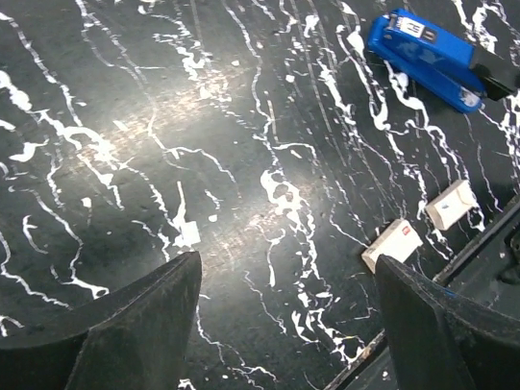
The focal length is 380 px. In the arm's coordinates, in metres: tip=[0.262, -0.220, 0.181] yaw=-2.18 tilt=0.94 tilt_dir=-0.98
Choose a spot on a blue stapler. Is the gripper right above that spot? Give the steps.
Blue stapler: pixel (456, 69)
Going straight down, the gripper lands at: (195, 235)
Offset right in the image ≈ 0.230 m
Offset up in the image ≈ 0.154 m
Image right, in the arm's axes = (cos(yaw), sin(yaw)) = (cos(-2.18), sin(-2.18)) = (-0.572, -0.820)
Image up, in the arm's axes = (-sin(yaw), cos(yaw)) = (0.820, -0.572)
Move = offset right · image right + offset up · image up = 0.230 · (-0.572, -0.820) + 0.154 · (0.820, -0.572) = (-0.005, -0.277) m
Goal = tip + move = (0.262, -0.220) + (-0.005, -0.277) = (0.257, -0.497) m
Length of the move = √((-0.005)² + (-0.277)²) = 0.277 m
Lined up (within 0.02 m)? 0.277 ≥ 0.02, so no
